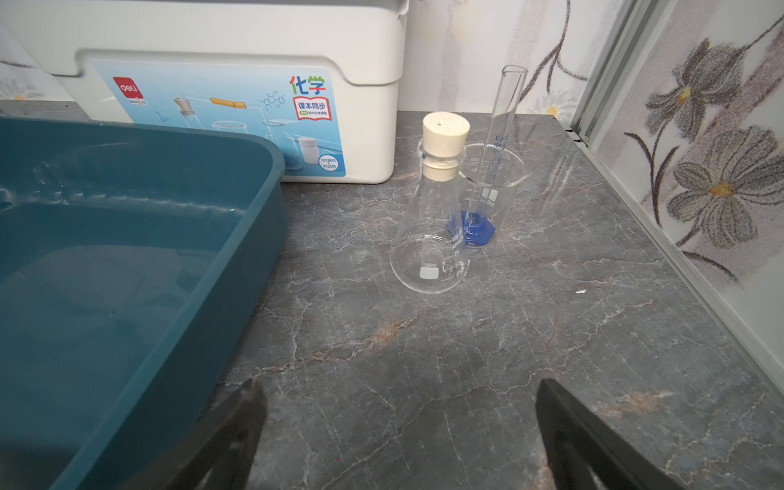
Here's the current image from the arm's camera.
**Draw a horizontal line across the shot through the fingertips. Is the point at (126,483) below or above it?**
below

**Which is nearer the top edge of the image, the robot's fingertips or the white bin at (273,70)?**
the white bin at (273,70)

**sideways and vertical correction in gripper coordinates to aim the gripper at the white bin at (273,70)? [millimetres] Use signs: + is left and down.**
(92, -100)

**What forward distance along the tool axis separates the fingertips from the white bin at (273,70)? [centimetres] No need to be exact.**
17

